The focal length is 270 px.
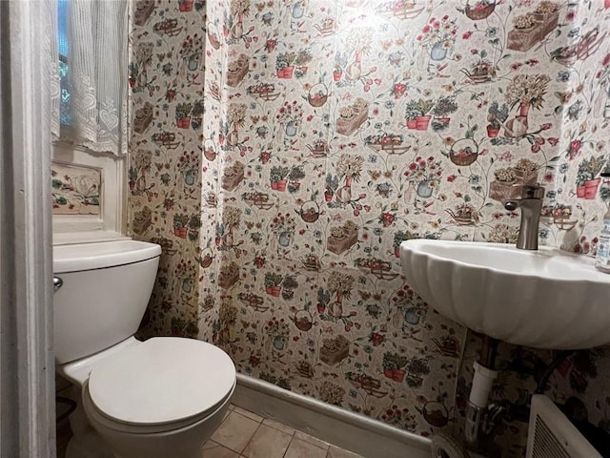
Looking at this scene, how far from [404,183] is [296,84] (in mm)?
561

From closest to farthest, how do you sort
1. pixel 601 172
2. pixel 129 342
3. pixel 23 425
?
pixel 23 425 → pixel 601 172 → pixel 129 342

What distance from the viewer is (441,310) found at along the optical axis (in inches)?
26.3

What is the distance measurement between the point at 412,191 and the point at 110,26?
129 centimetres

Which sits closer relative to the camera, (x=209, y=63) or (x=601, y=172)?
(x=601, y=172)

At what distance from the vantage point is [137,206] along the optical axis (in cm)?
118

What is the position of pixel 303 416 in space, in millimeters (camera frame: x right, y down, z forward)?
(-6, 757, 1090)

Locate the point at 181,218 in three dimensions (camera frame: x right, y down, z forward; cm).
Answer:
(-51, -4, 111)

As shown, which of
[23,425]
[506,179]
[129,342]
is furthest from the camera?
[129,342]

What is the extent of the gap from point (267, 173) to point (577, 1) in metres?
1.06

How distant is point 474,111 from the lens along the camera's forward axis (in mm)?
845

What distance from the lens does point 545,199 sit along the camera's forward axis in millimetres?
806

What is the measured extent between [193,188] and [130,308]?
492mm

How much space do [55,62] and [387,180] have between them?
111 centimetres

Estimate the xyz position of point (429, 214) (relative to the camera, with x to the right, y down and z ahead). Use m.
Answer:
(0.42, -0.05, 0.90)

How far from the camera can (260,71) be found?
1096mm

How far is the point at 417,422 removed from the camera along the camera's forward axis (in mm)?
936

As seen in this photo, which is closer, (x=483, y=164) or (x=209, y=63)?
(x=483, y=164)

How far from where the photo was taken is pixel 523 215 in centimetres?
76

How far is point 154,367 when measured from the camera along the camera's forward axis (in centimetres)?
77

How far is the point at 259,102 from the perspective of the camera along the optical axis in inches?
43.7

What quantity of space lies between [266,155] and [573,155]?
0.98m

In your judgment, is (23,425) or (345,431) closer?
(23,425)
